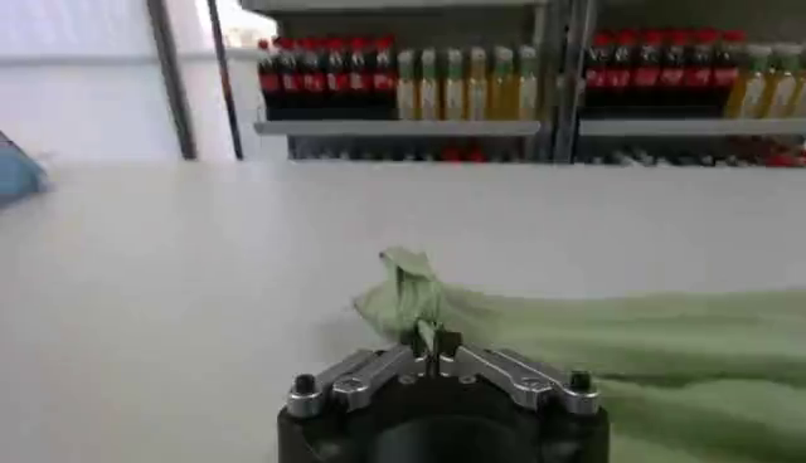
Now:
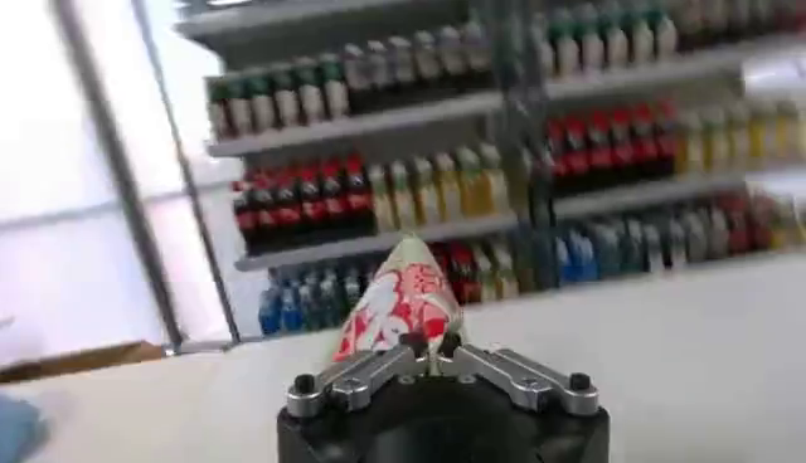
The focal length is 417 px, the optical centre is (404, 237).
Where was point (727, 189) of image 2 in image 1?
[779, 138]
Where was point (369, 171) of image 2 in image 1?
[399, 53]
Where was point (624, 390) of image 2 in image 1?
[564, 229]
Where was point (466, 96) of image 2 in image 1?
out of view
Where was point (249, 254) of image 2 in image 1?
[269, 118]
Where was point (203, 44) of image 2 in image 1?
out of view
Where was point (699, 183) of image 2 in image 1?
[748, 123]
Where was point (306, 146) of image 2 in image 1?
[343, 17]
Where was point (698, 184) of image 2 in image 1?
[747, 124]
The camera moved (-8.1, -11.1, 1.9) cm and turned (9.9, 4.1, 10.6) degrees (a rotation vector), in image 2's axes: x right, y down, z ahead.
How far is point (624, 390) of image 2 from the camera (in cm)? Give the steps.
In image 1: (564, 229)
Lens distortion: small
Without the rotation = (564, 229) rotated by (-9.9, -4.1, -10.6) degrees = (534, 274)
Parallax in y = 274 - 390 = -116 px
Pixels from centre = 274 - 237 = 37 px
Depth = (focal length * move down - pixels from centre * move ahead) / parallax = (417 * (-11.1) - 37 * 1.9) / (-116) = (-4628.7 - 70.3) / (-116) = -4699 / (-116) = 40.5 cm
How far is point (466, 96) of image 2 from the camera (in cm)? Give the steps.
In image 1: out of view, so can't triangulate
Depth ~ 125.6 cm
